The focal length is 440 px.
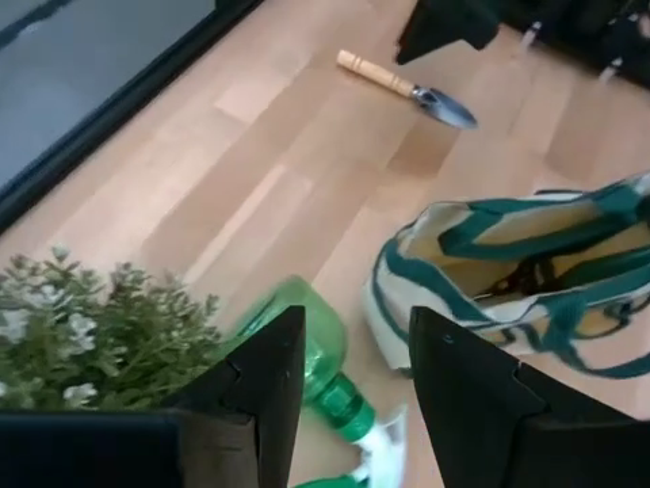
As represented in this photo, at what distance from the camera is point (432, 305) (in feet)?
0.81

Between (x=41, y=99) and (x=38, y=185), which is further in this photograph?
(x=41, y=99)

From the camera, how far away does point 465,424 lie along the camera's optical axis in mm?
75

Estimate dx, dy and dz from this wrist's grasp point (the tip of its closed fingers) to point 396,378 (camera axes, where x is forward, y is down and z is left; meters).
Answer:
(0.247, 0.090, -0.050)

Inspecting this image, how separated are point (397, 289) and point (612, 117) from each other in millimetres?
460

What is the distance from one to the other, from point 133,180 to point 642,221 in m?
0.41

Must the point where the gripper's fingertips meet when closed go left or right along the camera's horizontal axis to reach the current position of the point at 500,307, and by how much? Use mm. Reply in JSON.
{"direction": "right", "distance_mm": 88}

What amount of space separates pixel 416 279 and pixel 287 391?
0.591 ft

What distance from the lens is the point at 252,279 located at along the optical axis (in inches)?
14.93

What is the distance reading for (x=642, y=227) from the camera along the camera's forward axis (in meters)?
0.30

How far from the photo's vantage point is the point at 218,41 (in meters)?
0.51

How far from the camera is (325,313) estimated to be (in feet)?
0.96

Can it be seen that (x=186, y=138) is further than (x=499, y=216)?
Yes

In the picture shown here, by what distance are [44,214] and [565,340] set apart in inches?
16.20

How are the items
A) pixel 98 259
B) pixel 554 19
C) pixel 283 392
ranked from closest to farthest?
pixel 283 392 → pixel 98 259 → pixel 554 19

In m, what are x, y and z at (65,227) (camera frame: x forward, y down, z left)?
(0.376, -0.015, 0.227)

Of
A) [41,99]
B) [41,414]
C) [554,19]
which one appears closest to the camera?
[41,414]

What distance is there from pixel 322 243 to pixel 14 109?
5.225 feet

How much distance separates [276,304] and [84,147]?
10.57 inches

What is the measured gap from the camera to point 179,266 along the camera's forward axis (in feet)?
1.23

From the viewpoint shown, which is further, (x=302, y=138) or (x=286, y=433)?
(x=302, y=138)

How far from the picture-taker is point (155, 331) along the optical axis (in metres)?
0.23

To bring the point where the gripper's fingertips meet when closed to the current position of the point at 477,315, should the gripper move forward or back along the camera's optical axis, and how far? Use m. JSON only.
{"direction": "forward", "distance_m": 0.130}

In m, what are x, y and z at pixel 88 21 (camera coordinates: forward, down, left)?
(1.726, -0.892, 0.946)

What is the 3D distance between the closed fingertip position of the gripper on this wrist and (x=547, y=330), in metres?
0.18

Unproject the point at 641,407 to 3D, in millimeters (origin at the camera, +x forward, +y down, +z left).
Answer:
(375, 139, -270)

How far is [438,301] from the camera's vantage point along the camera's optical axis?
246 mm
